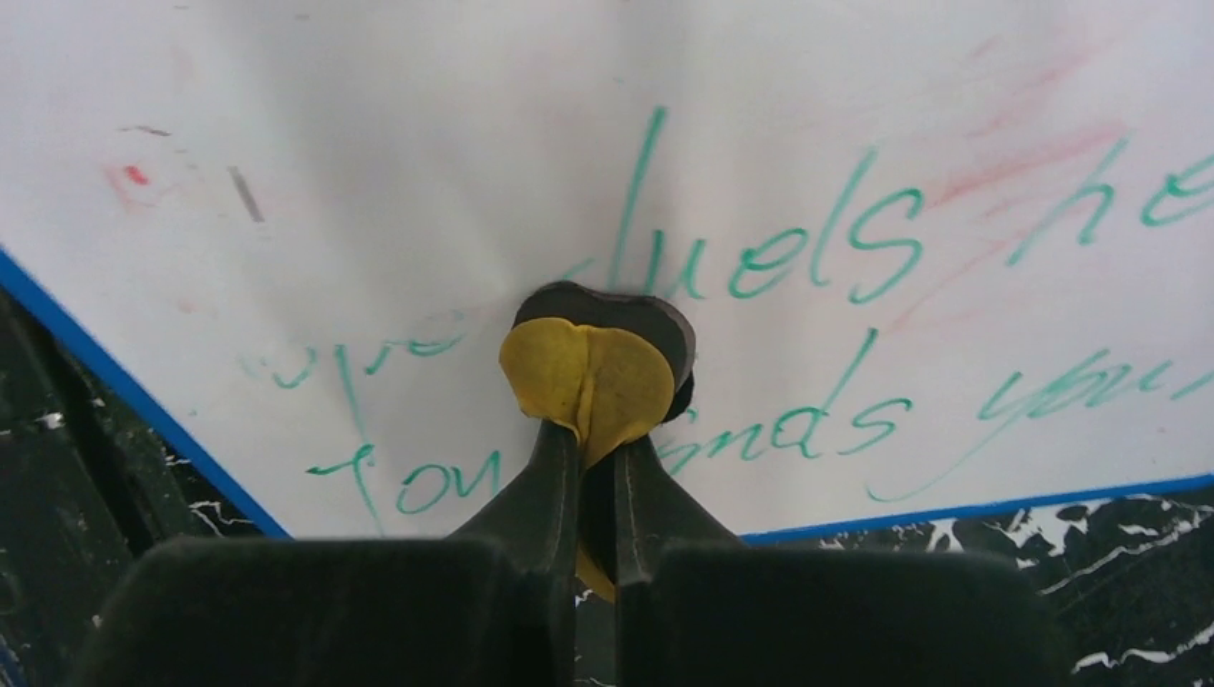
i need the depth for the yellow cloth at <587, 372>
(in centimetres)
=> About 11.6 cm
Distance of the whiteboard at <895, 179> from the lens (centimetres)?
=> About 11.8 cm
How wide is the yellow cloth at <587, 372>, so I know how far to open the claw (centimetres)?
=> About 3.0 cm
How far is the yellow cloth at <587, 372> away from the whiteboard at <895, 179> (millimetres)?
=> About 70 mm
